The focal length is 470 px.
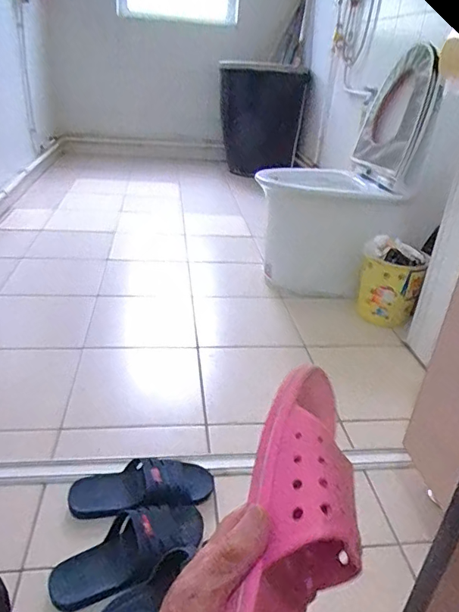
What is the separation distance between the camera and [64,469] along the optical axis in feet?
3.143

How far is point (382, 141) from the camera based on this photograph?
1606mm

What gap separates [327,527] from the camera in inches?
11.34

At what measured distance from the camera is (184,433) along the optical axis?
3.669 feet

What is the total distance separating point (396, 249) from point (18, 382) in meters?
1.205

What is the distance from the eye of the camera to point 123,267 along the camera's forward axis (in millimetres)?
1844

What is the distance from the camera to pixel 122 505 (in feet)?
2.840

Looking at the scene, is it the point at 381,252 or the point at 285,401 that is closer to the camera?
the point at 285,401

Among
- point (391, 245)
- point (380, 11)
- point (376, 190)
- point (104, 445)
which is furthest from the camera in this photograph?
point (380, 11)

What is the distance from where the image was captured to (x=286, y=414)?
1.119 ft

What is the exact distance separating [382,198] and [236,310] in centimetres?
68.1

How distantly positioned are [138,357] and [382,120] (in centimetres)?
114.6

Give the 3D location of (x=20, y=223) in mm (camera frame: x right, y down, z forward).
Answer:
(-850, -335, 1927)

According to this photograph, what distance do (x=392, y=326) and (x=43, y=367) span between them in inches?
43.88

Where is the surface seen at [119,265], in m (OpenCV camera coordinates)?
(-0.433, -0.159, 1.858)

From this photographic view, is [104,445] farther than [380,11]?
No

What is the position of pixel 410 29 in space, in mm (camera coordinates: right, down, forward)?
(771, -1177, 2011)

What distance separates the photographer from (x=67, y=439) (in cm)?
108.1

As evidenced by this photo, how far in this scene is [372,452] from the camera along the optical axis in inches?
42.21

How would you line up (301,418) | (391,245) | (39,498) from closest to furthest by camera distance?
1. (301,418)
2. (39,498)
3. (391,245)

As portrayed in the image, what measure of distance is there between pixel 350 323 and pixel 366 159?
0.592m

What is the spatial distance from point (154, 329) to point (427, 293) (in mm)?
988

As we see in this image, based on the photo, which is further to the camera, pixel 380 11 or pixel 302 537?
pixel 380 11
